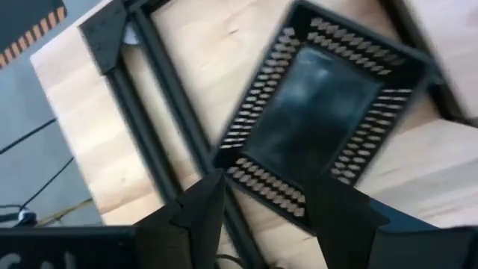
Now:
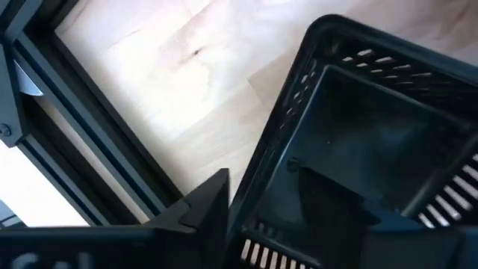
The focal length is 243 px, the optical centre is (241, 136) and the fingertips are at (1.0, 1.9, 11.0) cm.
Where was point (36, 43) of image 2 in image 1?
[145, 14]
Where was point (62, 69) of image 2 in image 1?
[153, 33]
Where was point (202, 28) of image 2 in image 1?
[237, 19]
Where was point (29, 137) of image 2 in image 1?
[117, 73]
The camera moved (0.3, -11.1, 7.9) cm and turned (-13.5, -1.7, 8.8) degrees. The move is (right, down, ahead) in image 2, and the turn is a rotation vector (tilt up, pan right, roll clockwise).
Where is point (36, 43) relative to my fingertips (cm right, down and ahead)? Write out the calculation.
In image 1: (145, 14)
Lens distortion: small
With the camera's turn undone = (145, 14) rotated by (13.5, 1.7, -8.8) degrees = (114, -47)
Disparity in y = -47 − 43 = -90 px
Pixels from centre = -47 − 136 = -183 px
Depth = (focal length × move down − pixels from centre × move ahead) ÷ disparity = (243 × (-11.1) − (-183) × 7.9) ÷ (-90) = (-2697.3 − (-1445.7)) ÷ (-90) = -1251.6 ÷ (-90) = 13.9 cm
Right of the camera ≈ -11.9 cm
Down from the camera ≈ -5.4 cm
Offset = (right, down, depth) − fingertips = (-11.9, -5.4, 13.9) − (1.0, 1.9, 11.0) = (-12.9, -7.3, 2.9) cm
Between the fingers? no
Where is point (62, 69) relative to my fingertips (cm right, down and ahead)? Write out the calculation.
In image 1: (153, 33)
Lens distortion: small
With the camera's turn undone = (153, 33) rotated by (13.5, 1.7, -8.8) degrees = (129, -24)
Disparity in y = -24 − 69 = -93 px
Pixels from centre = -24 − 136 = -160 px
Depth = (focal length × move down − pixels from centre × move ahead) ÷ disparity = (243 × (-11.1) − (-160) × 7.9) ÷ (-93) = (-2697.3 − (-1264)) ÷ (-93) = -1433.3 ÷ (-93) = 15.4 cm
Right of the camera ≈ -11.5 cm
Down from the camera ≈ -4.3 cm
Offset = (right, down, depth) − fingertips = (-11.5, -4.3, 15.4) − (1.0, 1.9, 11.0) = (-12.5, -6.2, 4.4) cm
Between the fingers? no
